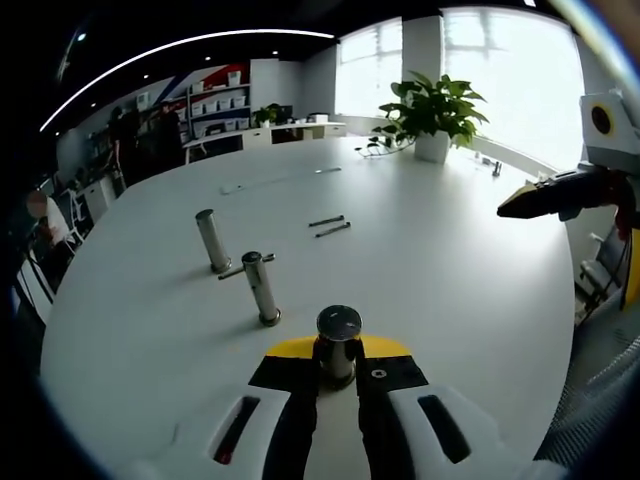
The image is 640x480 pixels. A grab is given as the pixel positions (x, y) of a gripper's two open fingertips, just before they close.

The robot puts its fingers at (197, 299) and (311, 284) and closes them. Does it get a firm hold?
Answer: Yes

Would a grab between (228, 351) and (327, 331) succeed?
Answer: No

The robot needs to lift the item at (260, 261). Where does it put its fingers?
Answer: [[256, 325], [269, 262]]

